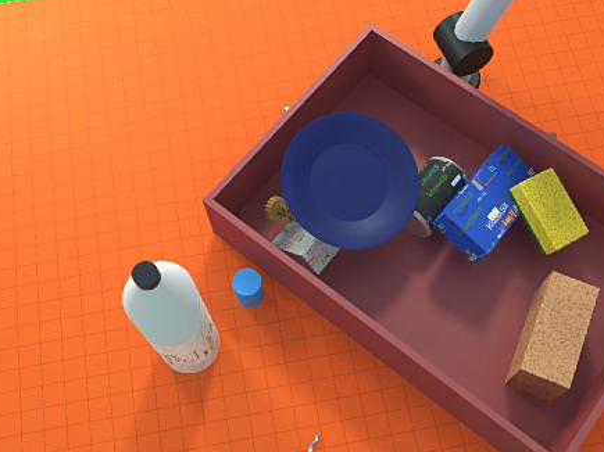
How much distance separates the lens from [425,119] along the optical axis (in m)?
1.266

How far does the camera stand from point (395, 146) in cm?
112.6

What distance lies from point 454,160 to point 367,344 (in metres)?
0.352

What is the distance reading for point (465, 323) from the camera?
1.124 m

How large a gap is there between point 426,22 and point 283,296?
56.7 centimetres

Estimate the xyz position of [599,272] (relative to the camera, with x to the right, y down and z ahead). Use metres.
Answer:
(0.455, 0.071, 1.151)

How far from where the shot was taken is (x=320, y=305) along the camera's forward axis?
3.604ft

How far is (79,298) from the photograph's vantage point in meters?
1.160

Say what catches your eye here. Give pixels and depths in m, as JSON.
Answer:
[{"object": "can", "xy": [435, 193], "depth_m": 1.131}, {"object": "box", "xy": [553, 337], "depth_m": 1.014}, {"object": "bottle", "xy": [171, 315], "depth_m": 0.887}, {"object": "plate", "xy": [350, 180], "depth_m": 1.114}]

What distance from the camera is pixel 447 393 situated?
3.277 ft

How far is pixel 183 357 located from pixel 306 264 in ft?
0.716

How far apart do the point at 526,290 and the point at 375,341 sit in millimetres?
266

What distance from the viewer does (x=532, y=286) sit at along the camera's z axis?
1145 mm

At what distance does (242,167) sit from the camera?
3.634 ft

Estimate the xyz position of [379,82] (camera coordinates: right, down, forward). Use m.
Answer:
(0.133, -0.246, 1.298)
